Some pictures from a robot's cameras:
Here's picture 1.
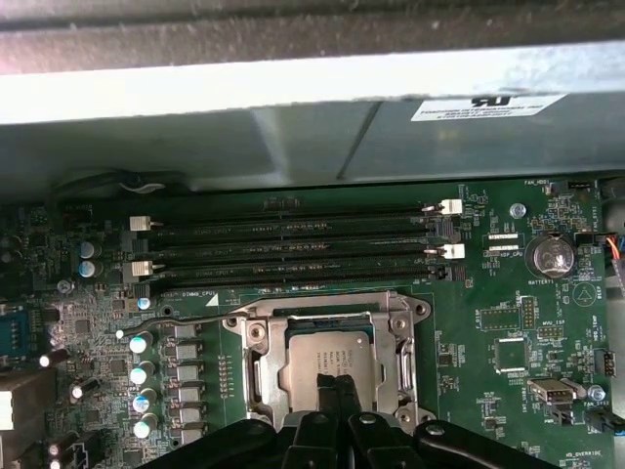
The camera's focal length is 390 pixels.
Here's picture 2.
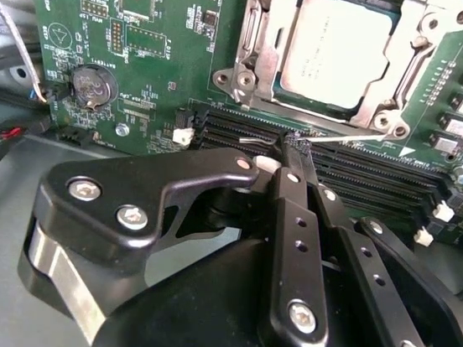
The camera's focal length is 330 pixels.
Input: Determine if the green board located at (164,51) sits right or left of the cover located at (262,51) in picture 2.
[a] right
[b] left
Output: b
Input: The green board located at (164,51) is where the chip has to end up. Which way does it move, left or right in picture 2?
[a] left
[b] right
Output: a
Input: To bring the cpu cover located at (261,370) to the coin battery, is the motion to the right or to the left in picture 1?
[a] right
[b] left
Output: a
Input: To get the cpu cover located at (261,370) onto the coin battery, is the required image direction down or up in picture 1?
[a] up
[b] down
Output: a
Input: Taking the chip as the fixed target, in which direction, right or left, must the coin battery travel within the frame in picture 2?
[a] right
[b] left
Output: a
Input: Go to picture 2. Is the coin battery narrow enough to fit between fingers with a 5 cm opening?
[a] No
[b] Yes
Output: b
